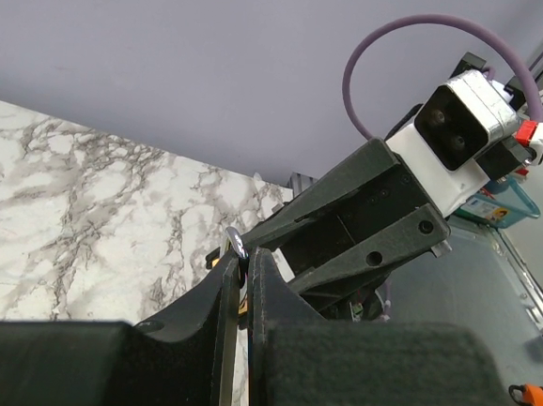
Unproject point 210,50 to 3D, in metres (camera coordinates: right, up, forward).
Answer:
(-0.105, 0.266, 0.642)

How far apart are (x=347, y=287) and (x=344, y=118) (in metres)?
0.558

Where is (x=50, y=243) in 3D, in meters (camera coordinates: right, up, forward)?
(-0.292, -0.053, 0.474)

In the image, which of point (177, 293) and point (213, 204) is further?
point (213, 204)

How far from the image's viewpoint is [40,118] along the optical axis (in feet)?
2.134

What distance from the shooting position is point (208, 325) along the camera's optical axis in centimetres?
7.2

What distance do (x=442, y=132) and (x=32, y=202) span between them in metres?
0.532

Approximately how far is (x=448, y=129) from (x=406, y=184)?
37 mm

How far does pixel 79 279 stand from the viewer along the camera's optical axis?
1.484ft

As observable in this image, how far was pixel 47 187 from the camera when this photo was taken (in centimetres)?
54.1

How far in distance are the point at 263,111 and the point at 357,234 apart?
533 millimetres

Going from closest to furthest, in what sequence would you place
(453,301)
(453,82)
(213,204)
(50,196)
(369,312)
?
(453,82) < (50,196) < (369,312) < (213,204) < (453,301)

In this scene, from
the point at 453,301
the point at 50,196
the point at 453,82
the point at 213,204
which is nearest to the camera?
the point at 453,82

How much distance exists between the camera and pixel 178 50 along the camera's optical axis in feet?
2.106

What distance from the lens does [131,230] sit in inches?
21.24

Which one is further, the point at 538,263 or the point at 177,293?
the point at 538,263

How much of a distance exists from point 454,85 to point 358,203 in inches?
3.18

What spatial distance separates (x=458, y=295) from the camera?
70.9cm

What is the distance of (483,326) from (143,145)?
0.715m

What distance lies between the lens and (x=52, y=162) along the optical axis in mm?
582

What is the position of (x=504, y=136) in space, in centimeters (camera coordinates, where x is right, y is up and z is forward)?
(12.0, 3.4, 19.1)

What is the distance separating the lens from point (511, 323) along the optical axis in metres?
0.703

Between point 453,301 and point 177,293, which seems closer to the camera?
point 177,293
